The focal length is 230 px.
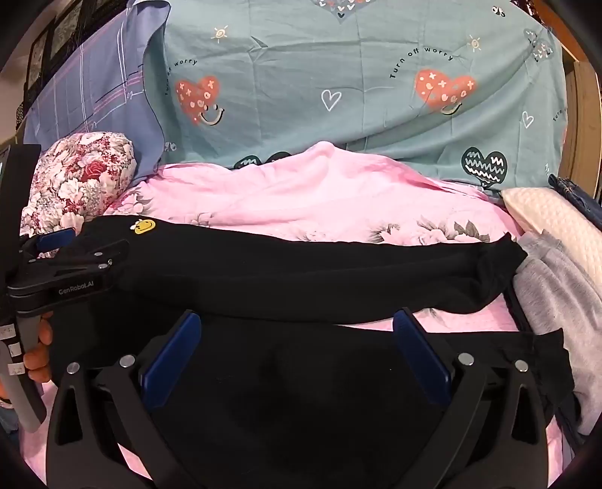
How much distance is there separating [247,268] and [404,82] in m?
0.48

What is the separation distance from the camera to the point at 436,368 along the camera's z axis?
6.5cm

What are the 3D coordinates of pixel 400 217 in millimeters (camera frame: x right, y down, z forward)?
(170, -47, 358)

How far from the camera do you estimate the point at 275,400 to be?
0.15m

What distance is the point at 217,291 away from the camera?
22.8cm

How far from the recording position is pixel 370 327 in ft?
0.70

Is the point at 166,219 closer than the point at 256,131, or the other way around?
the point at 166,219

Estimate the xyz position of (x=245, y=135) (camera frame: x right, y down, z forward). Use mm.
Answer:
(-131, -270, 514)

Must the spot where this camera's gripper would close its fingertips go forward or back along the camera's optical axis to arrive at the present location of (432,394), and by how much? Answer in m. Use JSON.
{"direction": "back", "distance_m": 0.066}

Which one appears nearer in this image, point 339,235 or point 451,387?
point 451,387

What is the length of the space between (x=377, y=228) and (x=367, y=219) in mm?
28

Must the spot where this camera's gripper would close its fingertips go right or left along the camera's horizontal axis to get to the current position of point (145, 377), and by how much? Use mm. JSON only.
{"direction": "left", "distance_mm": 54}

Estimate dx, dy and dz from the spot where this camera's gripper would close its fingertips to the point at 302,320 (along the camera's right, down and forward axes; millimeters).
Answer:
(3, 36, 89)

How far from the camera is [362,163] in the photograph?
43.0cm

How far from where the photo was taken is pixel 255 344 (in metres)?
0.20

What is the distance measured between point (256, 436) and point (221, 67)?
64.3 cm

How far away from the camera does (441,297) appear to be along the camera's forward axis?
0.728 feet

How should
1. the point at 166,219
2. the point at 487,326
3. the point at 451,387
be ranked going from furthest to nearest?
the point at 166,219 → the point at 487,326 → the point at 451,387

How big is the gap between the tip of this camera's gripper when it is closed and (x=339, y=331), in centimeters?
10.1

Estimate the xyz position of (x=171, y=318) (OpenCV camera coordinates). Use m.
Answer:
(-0.138, 0.078, 0.216)

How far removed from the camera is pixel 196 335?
0.10 metres

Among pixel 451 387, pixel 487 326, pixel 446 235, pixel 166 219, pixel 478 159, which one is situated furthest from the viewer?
pixel 478 159

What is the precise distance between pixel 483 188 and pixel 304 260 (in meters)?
0.47

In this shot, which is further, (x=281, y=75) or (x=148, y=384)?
(x=281, y=75)

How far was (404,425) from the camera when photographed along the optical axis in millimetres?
127

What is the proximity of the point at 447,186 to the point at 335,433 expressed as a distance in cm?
49.3

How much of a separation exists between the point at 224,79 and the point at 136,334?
1.774ft
